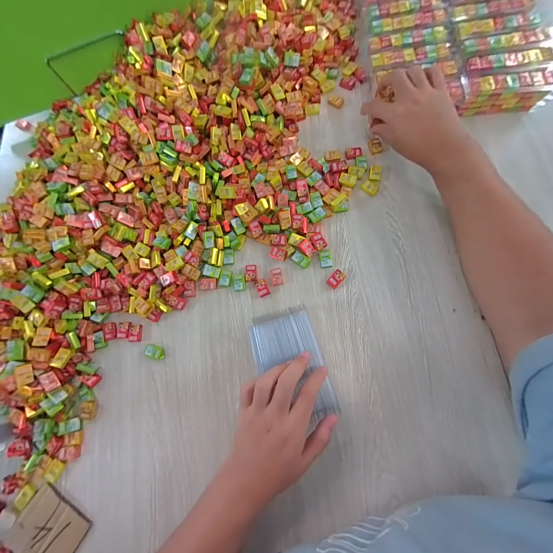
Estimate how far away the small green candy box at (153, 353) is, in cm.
37.1
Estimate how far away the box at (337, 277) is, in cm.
36.6
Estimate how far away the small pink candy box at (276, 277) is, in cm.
37.8
